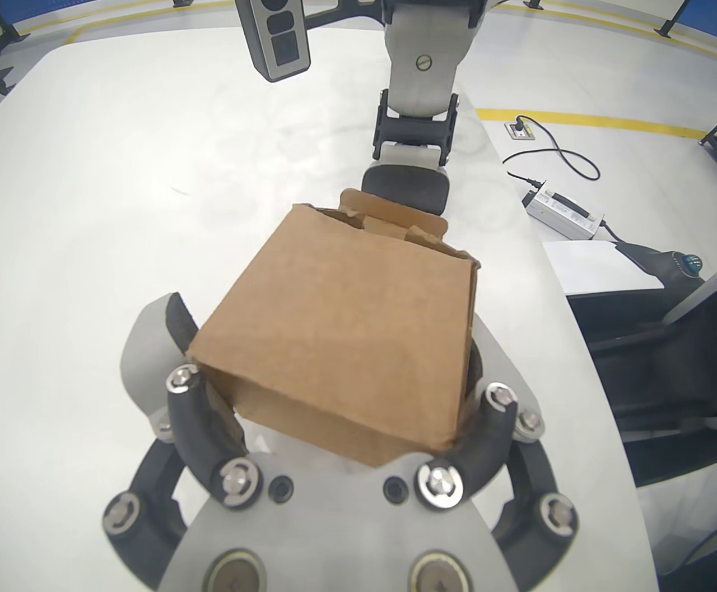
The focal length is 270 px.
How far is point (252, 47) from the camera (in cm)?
16.2
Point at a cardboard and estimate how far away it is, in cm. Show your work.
Position in the image: (339, 342)
Opposite edges: (236, 281), (466, 363)
Span in the image = sqrt((466 - 236)**2 + (363 - 281)**2) = 244 px
Real span ~ 8.8 cm
Distance = focal length * real span / span in the image = 270 * 8.8 / 244 = 9.7 cm
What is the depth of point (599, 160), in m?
1.155
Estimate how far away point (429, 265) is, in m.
0.109
